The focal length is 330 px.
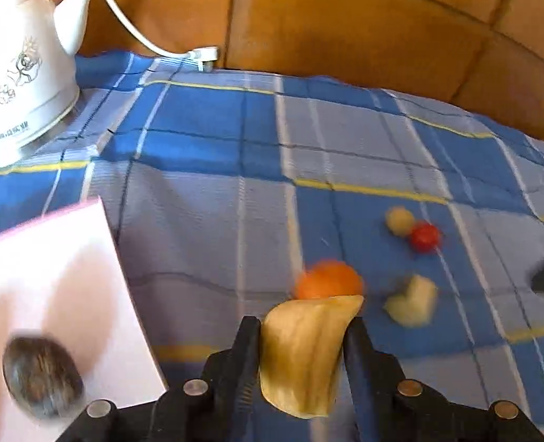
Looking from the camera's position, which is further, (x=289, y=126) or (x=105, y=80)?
(x=105, y=80)

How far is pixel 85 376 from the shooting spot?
148mm

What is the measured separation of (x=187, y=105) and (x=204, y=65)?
11.1cm

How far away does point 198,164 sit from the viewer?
0.271 m

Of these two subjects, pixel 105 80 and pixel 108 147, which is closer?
pixel 108 147

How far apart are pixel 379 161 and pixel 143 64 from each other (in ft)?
1.112

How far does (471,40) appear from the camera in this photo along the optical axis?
0.388 meters

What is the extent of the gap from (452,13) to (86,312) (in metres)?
0.561

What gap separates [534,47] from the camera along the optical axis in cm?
37.4

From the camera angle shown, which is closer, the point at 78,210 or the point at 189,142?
the point at 78,210

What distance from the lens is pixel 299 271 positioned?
0.225 m

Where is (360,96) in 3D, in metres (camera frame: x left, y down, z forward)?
(-0.118, -0.171, 0.407)

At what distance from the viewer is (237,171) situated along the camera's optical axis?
0.275 metres

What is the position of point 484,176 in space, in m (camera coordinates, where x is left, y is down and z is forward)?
(-0.273, -0.062, 0.353)

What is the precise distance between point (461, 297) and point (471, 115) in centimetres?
39.2

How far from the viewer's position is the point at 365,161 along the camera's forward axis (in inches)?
12.50

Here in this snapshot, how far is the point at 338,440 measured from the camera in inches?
5.92

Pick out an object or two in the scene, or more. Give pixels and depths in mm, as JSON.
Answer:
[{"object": "pink tray", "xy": [39, 253], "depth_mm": 187}, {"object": "yellow fruit wedge", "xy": [303, 356], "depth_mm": 99}]
